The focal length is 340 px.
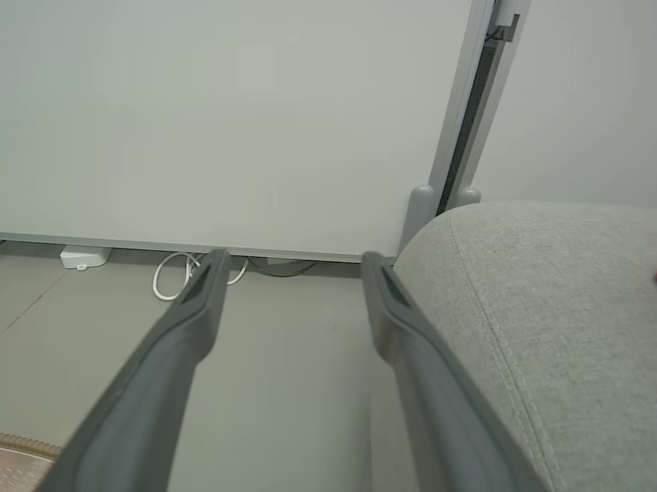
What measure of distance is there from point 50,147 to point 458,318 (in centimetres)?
71.7

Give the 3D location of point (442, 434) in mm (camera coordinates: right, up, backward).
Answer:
(20, -33, -59)

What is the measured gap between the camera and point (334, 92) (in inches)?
20.36

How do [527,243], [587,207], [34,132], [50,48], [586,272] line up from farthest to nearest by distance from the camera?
1. [34,132]
2. [50,48]
3. [587,207]
4. [527,243]
5. [586,272]

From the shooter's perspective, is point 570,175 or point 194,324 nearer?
point 194,324

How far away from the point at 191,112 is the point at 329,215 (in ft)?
0.986

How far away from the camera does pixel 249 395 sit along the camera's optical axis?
51.0 centimetres

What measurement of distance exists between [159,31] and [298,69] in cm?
21.0

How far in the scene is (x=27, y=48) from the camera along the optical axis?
467mm

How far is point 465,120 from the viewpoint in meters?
0.552

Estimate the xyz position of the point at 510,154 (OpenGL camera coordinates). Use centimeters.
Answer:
(29.8, 15.2, -57.5)

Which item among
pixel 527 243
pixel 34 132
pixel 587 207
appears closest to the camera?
pixel 527 243

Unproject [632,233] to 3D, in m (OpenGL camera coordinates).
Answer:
(0.234, 0.010, -0.270)

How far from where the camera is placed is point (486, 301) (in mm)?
229

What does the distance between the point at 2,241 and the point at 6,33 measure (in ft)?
1.820

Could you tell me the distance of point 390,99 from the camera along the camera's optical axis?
52.3 cm

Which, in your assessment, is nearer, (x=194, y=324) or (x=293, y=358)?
(x=194, y=324)

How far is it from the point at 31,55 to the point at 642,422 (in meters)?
0.785

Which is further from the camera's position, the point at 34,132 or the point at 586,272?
the point at 34,132

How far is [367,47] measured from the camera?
0.482m

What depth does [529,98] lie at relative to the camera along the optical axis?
523 mm

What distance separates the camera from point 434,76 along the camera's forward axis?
19.90 inches

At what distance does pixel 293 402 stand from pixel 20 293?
615mm
